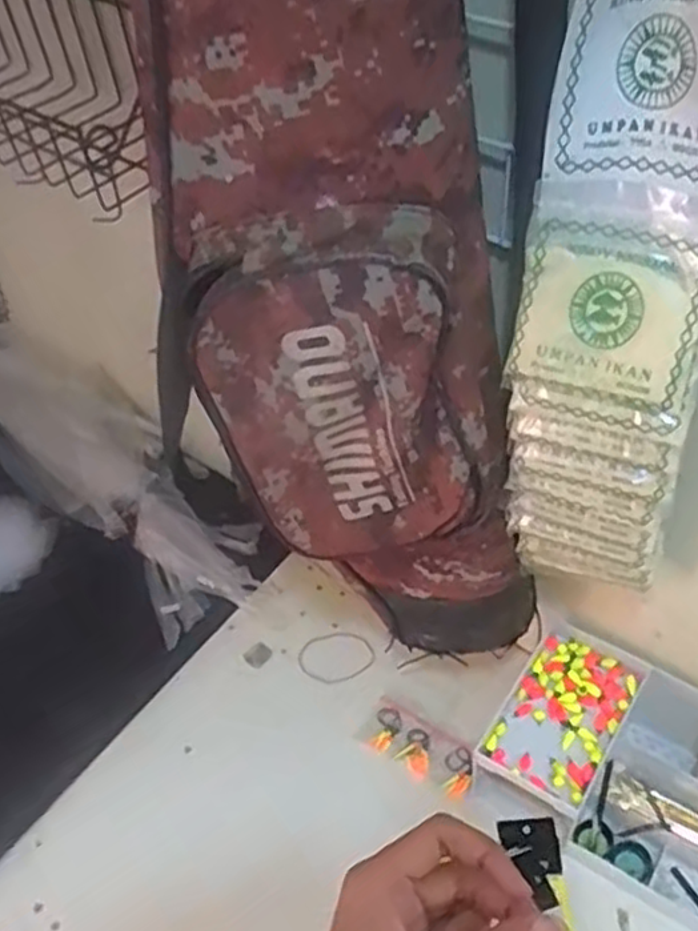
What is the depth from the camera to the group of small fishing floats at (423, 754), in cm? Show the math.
Edge pixels: (369, 721), (472, 781)
Actual size across the line of sight ≈ 10.6 cm
Size in pixels = √((472 - 369)² + (781 - 721)²) = 119 px
Focal length ≈ 820 px
Distance from the camera = focal length · actual size / size in pixels = 820 · 10.6 / 119 = 73.0 cm
